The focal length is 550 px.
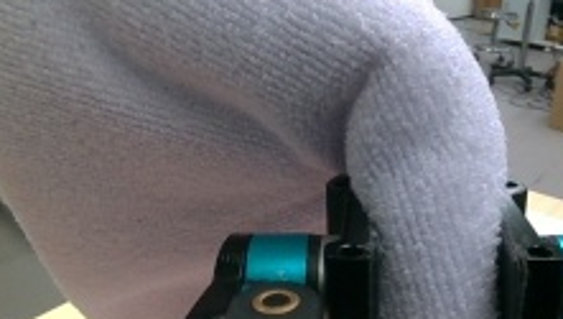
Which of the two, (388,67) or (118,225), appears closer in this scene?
(388,67)

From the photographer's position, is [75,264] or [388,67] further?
[75,264]

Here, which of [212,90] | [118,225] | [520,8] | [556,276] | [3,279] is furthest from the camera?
[520,8]

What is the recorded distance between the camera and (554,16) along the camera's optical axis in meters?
4.15

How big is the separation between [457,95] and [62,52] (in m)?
0.07

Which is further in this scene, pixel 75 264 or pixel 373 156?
pixel 75 264

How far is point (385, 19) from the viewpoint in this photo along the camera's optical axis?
0.09 m

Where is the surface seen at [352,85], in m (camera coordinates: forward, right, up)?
(0.088, 0.012, 0.012)

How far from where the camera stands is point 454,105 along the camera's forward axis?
0.09 metres

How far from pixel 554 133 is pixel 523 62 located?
4.044 ft

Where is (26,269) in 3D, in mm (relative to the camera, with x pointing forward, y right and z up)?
(1692, -717, -317)

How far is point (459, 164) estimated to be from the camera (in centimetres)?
8.4

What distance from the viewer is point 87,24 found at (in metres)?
0.10

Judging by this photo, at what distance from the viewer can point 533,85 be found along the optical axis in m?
3.66

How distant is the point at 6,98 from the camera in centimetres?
10.3

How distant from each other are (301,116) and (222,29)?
0.02m

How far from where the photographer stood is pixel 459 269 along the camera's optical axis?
81mm

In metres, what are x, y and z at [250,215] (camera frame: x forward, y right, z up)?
(0.116, -0.006, -0.012)

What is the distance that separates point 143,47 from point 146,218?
3.7cm

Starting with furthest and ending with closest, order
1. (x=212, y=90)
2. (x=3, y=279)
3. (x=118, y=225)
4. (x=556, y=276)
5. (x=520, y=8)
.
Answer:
1. (x=520, y=8)
2. (x=3, y=279)
3. (x=118, y=225)
4. (x=212, y=90)
5. (x=556, y=276)

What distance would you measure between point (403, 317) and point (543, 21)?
15.334 feet

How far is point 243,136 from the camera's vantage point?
100 mm

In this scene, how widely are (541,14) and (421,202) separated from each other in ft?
15.23
